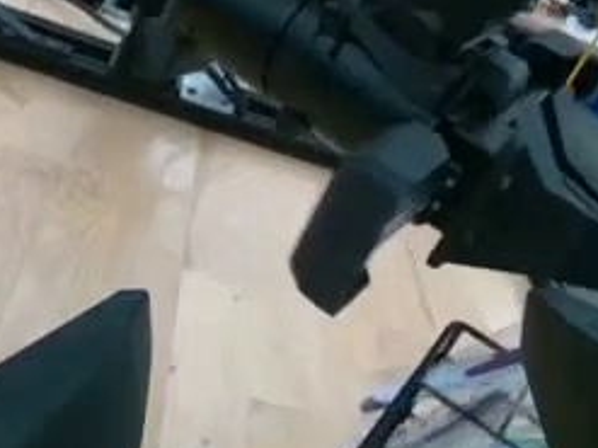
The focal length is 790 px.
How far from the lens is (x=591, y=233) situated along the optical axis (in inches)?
10.27

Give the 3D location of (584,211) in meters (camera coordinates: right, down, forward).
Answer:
(0.093, -0.004, 0.260)

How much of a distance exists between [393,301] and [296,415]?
16.2 centimetres

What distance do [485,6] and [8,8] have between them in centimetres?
54.7

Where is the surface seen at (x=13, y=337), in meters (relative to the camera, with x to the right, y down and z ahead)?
(-0.149, 0.059, 0.403)

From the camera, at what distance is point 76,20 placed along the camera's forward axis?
2.402 feet

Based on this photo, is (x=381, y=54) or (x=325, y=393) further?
(x=325, y=393)

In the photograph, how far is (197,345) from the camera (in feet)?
1.50

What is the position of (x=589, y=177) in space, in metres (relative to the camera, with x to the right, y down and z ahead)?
(0.100, -0.016, 0.275)

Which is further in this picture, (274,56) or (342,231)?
(274,56)

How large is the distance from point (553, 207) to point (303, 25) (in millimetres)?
106

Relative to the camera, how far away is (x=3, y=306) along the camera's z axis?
0.42 m

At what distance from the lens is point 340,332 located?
520 mm

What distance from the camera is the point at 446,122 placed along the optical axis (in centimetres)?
26.0

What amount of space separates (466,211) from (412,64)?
0.178ft

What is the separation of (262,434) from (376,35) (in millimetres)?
236

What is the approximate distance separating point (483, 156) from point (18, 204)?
1.119 feet

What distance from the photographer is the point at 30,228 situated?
1.580 feet

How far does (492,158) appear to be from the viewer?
0.821 feet

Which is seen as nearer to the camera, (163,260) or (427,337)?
(163,260)

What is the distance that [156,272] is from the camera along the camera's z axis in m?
0.49

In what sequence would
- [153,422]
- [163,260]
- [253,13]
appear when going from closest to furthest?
[253,13] < [153,422] < [163,260]

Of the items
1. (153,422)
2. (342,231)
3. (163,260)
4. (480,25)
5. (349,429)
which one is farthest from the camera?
(163,260)
